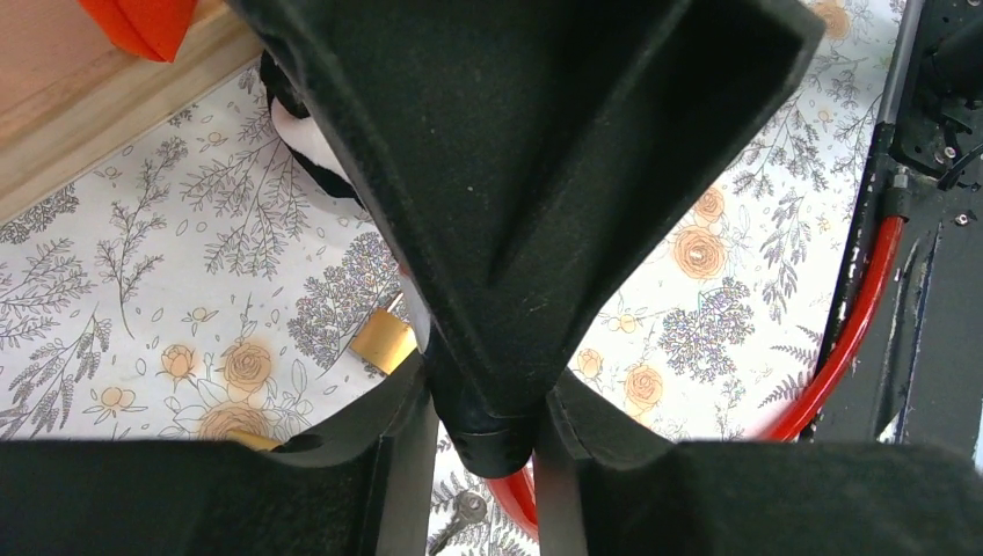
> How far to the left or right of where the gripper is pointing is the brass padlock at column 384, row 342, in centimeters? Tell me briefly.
About 6.4 cm to the left.
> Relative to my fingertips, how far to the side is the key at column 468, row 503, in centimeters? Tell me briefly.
Something like 1.3 cm to the left.
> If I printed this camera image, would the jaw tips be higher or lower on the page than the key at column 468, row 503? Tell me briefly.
The jaw tips are higher in the camera image.
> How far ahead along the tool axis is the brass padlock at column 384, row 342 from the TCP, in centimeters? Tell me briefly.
8.4 cm more.
